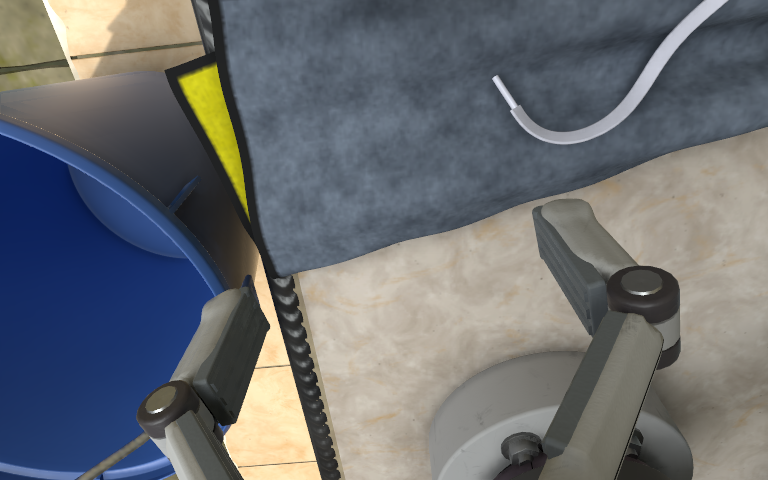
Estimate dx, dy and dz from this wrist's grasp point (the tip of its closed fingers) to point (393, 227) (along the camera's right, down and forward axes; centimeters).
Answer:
(0.3, -1.7, 12.2)

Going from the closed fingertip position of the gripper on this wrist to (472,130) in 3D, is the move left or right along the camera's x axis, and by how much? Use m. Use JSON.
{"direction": "right", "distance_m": 0.041}

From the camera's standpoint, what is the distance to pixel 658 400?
1.031ft

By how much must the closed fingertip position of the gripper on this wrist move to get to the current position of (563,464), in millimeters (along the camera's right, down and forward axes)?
(23, 21, -61)

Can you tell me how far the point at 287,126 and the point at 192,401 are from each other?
16.2 centimetres

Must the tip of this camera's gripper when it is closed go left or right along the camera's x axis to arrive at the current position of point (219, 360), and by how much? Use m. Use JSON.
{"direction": "left", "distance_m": 0.041}

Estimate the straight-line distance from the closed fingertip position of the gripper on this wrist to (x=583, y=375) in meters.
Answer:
0.06

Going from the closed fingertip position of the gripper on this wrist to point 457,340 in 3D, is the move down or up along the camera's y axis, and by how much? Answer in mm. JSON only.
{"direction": "down", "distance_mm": 54}

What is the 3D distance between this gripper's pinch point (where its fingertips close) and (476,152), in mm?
122

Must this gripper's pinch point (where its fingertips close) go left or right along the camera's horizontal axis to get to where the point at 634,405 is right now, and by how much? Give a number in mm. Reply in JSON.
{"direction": "right", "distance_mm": 37}

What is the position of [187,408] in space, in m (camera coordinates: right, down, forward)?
(-0.041, 0.035, 0.101)

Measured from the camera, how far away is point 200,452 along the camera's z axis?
88 mm

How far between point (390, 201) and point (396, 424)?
0.19 m

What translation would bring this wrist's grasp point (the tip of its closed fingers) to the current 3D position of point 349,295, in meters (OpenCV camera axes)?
(-0.023, 0.023, 0.166)

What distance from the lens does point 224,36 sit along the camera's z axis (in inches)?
8.49

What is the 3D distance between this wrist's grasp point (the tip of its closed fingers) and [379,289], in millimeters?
165

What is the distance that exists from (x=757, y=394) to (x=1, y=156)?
0.62m

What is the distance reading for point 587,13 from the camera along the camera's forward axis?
19.5cm

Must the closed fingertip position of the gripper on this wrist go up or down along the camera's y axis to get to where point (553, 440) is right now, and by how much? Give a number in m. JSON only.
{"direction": "down", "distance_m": 0.018}

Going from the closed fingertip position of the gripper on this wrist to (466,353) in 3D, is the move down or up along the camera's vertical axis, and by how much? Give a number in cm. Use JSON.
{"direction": "down", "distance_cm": 6.4}
